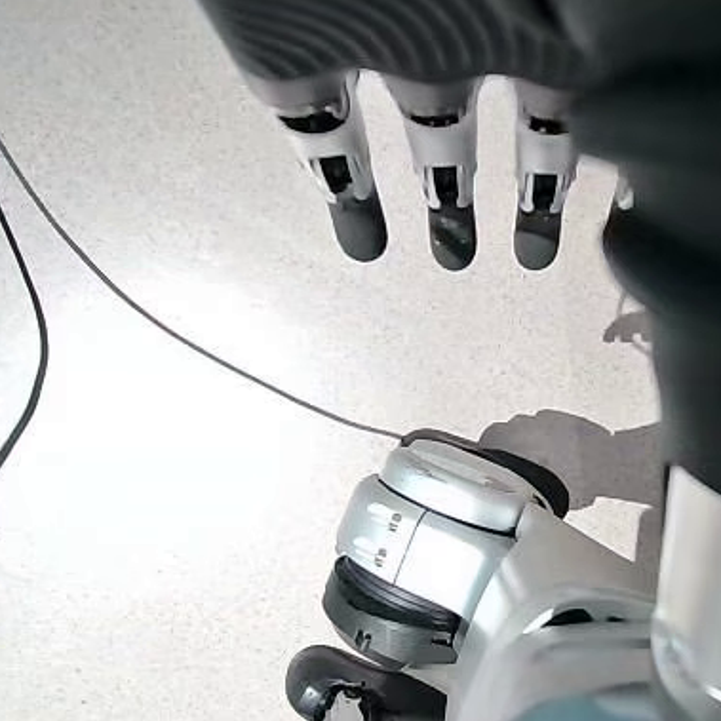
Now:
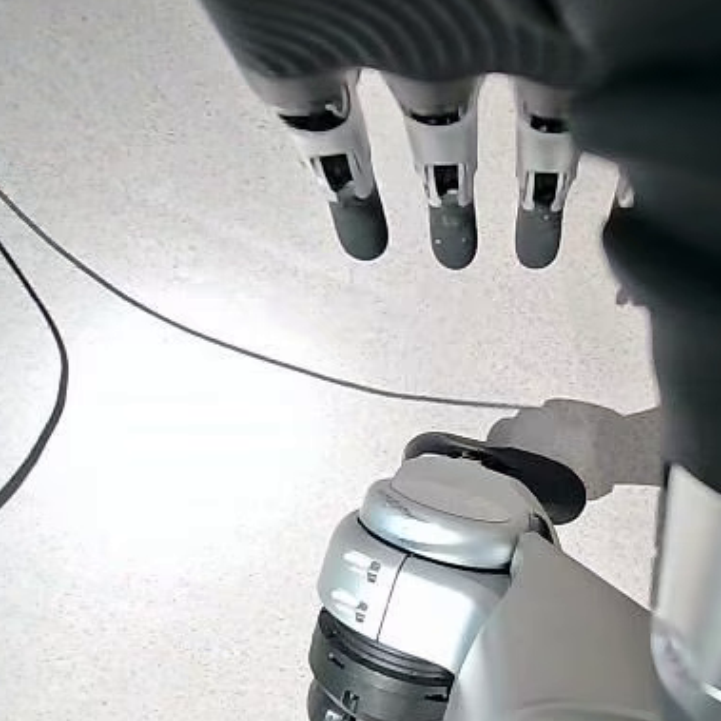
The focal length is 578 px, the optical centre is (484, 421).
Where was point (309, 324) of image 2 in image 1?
[318, 315]
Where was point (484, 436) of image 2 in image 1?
[477, 438]
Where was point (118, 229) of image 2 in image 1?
[144, 207]
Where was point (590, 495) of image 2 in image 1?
[573, 503]
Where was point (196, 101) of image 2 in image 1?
[233, 96]
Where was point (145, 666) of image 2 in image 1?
[123, 636]
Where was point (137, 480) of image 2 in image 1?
[136, 450]
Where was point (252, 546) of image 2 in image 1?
[242, 525]
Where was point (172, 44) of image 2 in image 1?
[214, 41]
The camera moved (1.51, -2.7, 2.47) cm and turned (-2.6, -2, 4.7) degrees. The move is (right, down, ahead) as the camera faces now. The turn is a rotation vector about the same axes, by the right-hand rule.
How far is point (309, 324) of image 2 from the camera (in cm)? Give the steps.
In image 1: (318, 315)
Lens distortion: small
With the camera's turn undone = (318, 315) rotated by (2.6, 2, -4.7) degrees = (329, 302)
Shift in y = 302 - 324 = -22 px
Pixels from centre = 302 - 421 = -119 px
Depth = (focal length × move down - pixels from centre × move ahead) / shift = (578 × (-2.7) - (-119) × 2.47) / (-22) = (-1560.6 - (-293.93)) / (-22) = -1266.67 / (-22) = 57.6 cm
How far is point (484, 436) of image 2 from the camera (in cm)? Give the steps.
In image 1: (477, 438)
Lens distortion: small
With the camera's turn undone = (477, 438) rotated by (2.6, 2, -4.7) degrees = (497, 411)
Shift in y = 411 - 436 = -25 px
Pixels from centre = 411 - 421 = -10 px
Depth = (focal length × move down - pixels from centre × move ahead) / shift = (578 × (-2.7) - (-10) × 2.47) / (-25) = (-1560.6 - (-24.7)) / (-25) = -1535.9 / (-25) = 61.4 cm
